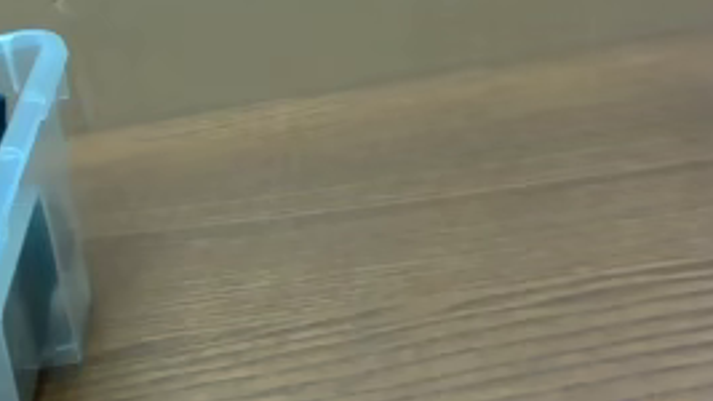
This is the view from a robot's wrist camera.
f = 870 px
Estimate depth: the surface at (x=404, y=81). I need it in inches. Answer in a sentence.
The surface at (x=404, y=81) sits about 25.2 in away.
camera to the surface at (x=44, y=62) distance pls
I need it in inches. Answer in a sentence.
Its depth is about 14.1 in.
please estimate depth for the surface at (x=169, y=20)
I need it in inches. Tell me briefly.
Estimated at 23.4 in.
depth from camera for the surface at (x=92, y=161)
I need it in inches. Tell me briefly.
Maybe 22.5 in.
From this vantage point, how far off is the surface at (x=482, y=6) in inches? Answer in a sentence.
It's about 24.8 in away.
